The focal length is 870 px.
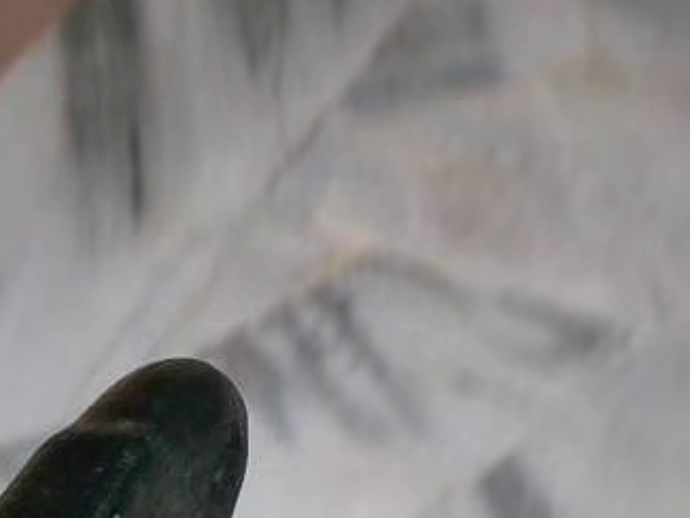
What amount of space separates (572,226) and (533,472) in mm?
260

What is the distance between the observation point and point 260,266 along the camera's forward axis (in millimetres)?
861

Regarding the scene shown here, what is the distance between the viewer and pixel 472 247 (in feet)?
2.807

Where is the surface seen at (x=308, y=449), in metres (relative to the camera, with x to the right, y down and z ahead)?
(-0.031, 0.168, 0.764)

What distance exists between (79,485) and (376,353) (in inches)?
29.18

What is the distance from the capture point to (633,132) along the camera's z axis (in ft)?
2.969

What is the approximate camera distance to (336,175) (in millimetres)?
903

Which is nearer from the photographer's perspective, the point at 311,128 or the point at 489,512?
the point at 489,512

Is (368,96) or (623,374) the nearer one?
(623,374)

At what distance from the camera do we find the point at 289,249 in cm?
86.7

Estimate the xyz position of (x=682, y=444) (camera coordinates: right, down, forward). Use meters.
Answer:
(0.306, 0.168, 0.746)

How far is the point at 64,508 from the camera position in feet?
0.224

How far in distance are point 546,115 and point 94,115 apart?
0.471 m

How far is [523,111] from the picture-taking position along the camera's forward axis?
36.36 inches

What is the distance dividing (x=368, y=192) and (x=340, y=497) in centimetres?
31.4

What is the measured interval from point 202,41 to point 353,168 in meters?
0.229

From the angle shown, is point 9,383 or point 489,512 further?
point 9,383

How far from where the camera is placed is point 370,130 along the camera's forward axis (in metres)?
0.924

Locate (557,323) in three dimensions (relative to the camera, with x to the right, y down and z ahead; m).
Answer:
(0.204, 0.062, 0.811)

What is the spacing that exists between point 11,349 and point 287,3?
47.1cm

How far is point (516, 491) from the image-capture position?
732 mm
